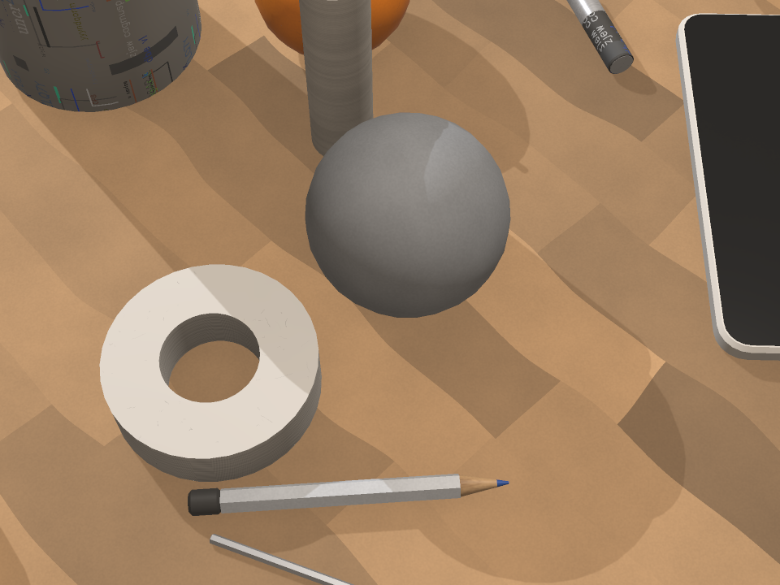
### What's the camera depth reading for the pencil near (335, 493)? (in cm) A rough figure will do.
37

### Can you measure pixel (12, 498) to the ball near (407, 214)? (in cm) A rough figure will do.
15

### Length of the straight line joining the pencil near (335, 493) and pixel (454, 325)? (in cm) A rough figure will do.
7

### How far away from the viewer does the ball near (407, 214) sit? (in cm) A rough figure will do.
35

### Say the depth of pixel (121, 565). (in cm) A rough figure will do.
36

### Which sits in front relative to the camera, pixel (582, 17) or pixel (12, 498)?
pixel (12, 498)

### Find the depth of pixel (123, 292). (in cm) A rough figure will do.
41

